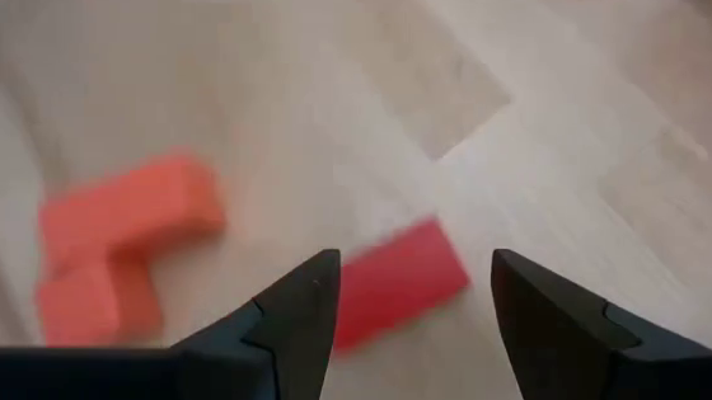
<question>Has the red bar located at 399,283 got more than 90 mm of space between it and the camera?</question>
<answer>yes</answer>
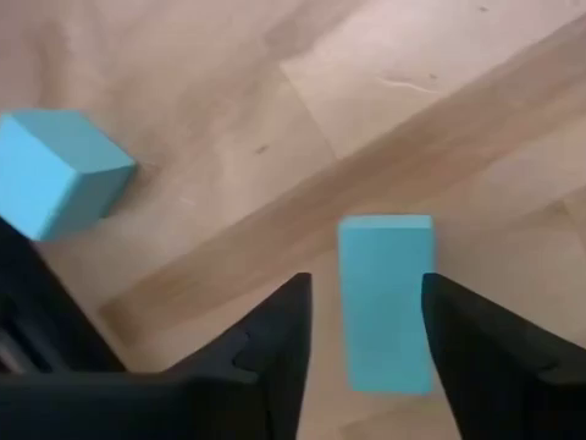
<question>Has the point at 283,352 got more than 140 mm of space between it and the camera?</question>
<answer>no</answer>
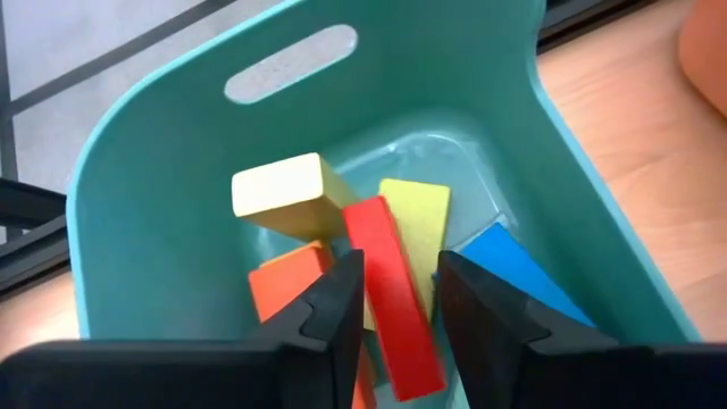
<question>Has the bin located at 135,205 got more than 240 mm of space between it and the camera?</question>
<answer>no</answer>
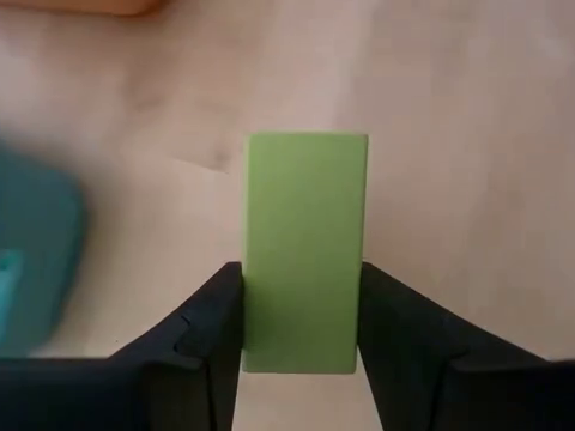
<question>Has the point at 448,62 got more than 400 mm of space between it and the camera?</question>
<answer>no</answer>
